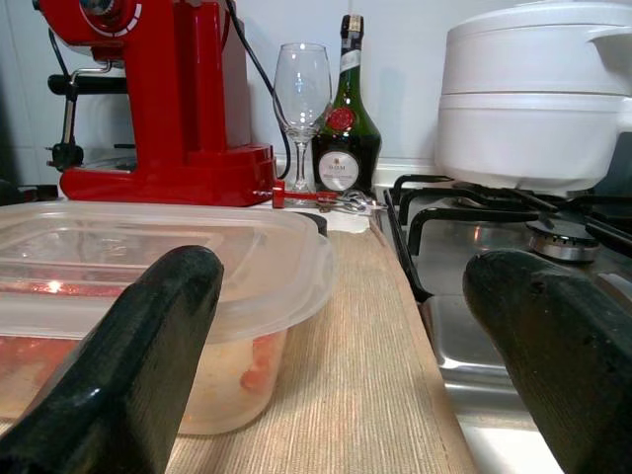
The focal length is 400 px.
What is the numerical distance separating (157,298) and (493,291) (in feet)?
0.23

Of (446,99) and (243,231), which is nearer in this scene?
(243,231)

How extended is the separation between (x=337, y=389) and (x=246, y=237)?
101 mm

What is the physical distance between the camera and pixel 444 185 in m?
0.50

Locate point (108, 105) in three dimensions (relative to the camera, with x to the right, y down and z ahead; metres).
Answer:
(-0.325, -0.204, 0.629)

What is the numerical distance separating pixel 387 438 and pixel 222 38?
46.5cm

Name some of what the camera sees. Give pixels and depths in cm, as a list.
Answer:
- pot [533, 99]: 37.7 cm

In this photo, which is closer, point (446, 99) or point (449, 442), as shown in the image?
point (449, 442)

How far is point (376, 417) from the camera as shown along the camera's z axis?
0.478ft

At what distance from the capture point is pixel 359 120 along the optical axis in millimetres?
516

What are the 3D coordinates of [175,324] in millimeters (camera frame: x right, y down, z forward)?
(-25, 16, 71)

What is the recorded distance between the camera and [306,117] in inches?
20.15

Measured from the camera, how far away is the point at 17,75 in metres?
0.64

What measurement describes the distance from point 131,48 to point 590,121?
0.47 meters

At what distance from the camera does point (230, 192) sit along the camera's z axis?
474mm

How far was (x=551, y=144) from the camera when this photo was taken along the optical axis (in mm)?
379

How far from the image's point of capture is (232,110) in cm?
50.9

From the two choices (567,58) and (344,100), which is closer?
(567,58)
